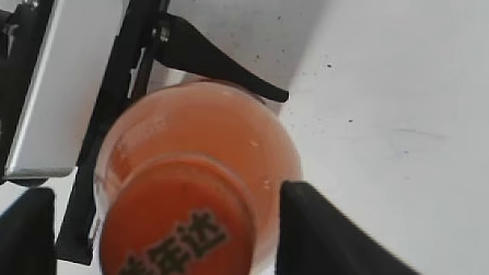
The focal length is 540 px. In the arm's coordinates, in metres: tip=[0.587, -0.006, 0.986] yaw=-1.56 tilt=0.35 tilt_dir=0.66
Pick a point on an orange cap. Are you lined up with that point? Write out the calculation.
Orange cap: at (176, 240)
Going straight down, the gripper lands at: (168, 224)
Error right in the image ≈ 0.007 m
Error up in the image ≈ 0.008 m, after correcting for the viewing angle (in raw pixels, the point is below the landing spot)
Image right, in the arm's axes = (cos(yaw), sin(yaw)) = (cos(-1.56), sin(-1.56)) = (0.011, -1.000)
Image up, in the arm's axes = (-sin(yaw), cos(yaw)) = (1.000, 0.011)
Move = error right × image right + error up × image up = 0.007 × (0.011, -1.000) + 0.008 × (1.000, 0.011) = (0.008, -0.007) m
Goal = tip + move = (0.587, -0.006) + (0.008, -0.007) = (0.595, -0.013) m
Distance to move = √(0.008² + (-0.007)²) = 0.011 m
Lined up (within 0.02 m)? 0.011 < 0.02, so yes
